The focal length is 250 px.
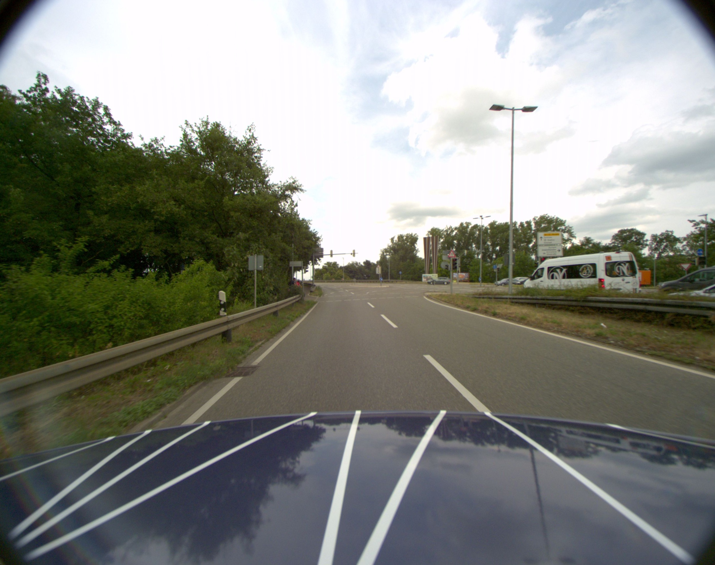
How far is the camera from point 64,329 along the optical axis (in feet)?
14.3

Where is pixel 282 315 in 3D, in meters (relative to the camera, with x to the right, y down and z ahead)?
(-3.59, 1.42, 11.81)

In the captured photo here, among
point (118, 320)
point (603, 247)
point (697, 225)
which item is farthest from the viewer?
point (603, 247)

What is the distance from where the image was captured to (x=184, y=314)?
683cm

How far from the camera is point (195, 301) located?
833 cm

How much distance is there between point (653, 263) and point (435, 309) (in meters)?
90.6

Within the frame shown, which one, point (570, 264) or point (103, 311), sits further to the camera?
point (570, 264)

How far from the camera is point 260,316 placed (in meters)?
8.02

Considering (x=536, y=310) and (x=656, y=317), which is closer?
(x=656, y=317)

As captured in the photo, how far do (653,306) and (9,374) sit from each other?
13225mm

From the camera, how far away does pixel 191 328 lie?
279 inches

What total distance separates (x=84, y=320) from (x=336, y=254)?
36.5m

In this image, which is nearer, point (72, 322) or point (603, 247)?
point (72, 322)

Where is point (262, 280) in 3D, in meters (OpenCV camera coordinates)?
(-4.50, -0.20, 11.68)

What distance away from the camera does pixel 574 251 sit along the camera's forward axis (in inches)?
3008

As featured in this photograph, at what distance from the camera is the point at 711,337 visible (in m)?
5.25

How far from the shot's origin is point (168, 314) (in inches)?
254

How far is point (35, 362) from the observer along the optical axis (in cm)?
458

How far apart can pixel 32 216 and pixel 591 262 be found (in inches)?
984

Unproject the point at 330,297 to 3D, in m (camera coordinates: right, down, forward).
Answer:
(-2.74, 1.20, 24.06)

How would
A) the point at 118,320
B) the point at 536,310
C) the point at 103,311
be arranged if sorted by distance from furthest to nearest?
1. the point at 536,310
2. the point at 118,320
3. the point at 103,311

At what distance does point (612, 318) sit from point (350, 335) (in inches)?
313

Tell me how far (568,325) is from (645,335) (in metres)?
1.59
